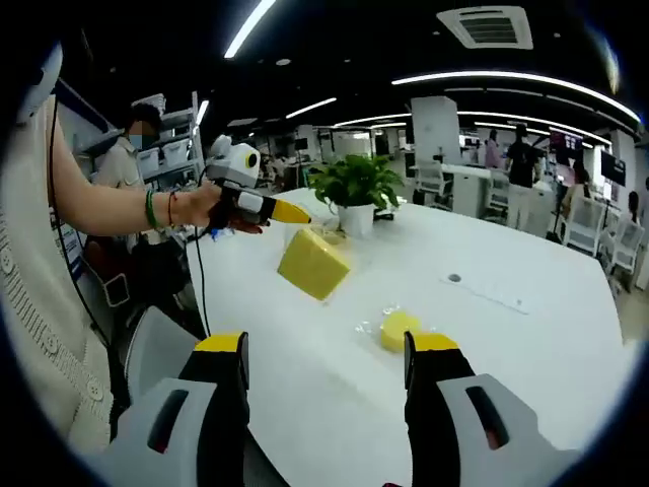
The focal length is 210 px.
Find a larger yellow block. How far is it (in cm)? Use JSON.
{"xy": [313, 263], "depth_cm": 27.6}
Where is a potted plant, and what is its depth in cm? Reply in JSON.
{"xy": [356, 189], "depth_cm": 71.8}
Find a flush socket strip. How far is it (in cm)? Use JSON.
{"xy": [488, 290], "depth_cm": 44.5}
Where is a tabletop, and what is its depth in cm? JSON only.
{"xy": [507, 244], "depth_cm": 64.0}
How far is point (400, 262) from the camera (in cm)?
64.7
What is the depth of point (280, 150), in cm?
566.7
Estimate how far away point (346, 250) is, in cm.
76.7
